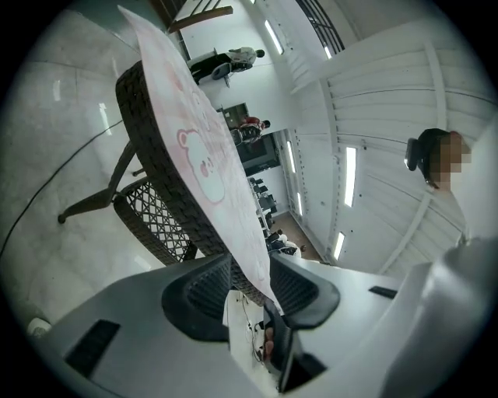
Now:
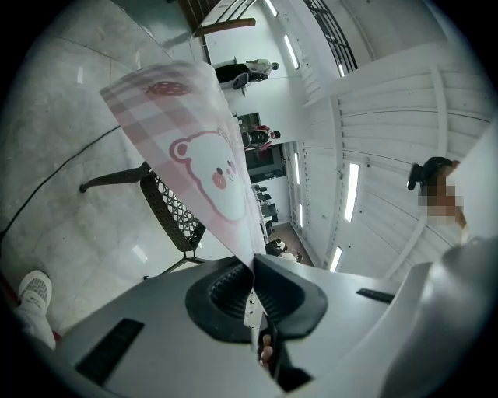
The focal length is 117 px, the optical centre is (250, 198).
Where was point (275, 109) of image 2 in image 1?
[265, 98]
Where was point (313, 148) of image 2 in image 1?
[305, 134]
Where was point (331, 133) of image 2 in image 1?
[323, 118]
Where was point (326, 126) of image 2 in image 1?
[317, 111]
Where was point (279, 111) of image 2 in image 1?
[269, 100]
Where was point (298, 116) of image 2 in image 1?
[288, 103]
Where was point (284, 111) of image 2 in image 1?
[274, 100]
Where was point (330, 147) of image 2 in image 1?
[323, 132]
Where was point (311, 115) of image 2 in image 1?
[301, 101]
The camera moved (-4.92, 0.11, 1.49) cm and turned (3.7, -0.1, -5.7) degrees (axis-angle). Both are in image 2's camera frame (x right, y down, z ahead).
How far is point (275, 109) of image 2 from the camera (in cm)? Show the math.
Match in image 1: (265, 98)
Lens distortion: too large to triangulate
Depth ~ 283.4 cm
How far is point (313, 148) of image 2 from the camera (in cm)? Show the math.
Match in image 1: (305, 134)
Lens distortion: too large to triangulate
Depth ~ 283.4 cm
